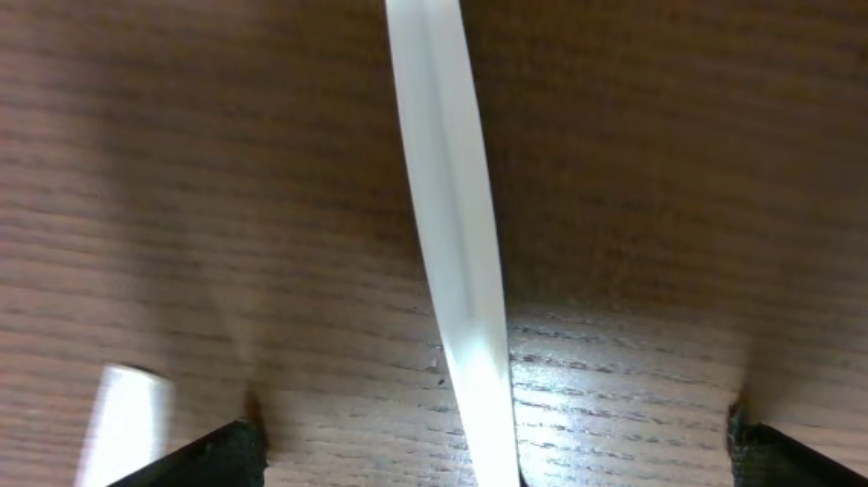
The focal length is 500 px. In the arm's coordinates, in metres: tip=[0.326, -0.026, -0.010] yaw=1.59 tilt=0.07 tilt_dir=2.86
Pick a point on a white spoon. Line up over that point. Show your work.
White spoon: pixel (430, 52)
Going straight down, the gripper lands at: (486, 451)
Error right in the picture ≈ -0.009 m
Error up in the picture ≈ 0.070 m
Picture right, in the arm's axes = (cos(yaw), sin(yaw)) = (cos(1.59), sin(1.59)) = (-0.019, 1.000)
Picture up, in the arm's axes = (-sin(yaw), cos(yaw)) = (-1.000, -0.019)
Move = error right * picture right + error up * picture up = -0.009 * (-0.019, 1.000) + 0.070 * (-1.000, -0.019) = (-0.070, -0.010) m
New position = tip + move = (0.326, -0.026) + (-0.070, -0.010) = (0.256, -0.036) m
Distance to move = sqrt((-0.070)^2 + (-0.010)^2) = 0.071 m
Already lined up (within 0.02 m)? 0.071 >= 0.02, so no
